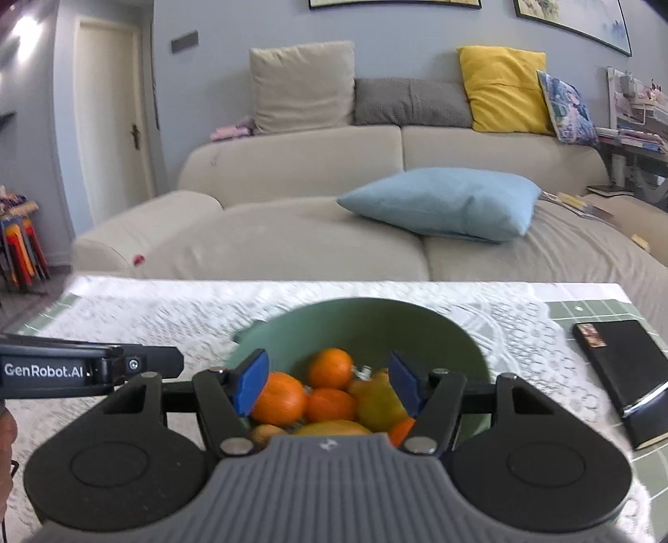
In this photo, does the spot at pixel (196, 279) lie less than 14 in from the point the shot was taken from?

No.

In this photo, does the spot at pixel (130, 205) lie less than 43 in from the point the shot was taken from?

No.

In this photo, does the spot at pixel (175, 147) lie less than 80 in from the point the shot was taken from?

Yes.

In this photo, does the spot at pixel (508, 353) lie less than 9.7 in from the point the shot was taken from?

No.

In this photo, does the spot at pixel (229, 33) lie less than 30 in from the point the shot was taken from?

No.

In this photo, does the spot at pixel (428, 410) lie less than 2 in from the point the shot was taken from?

No.

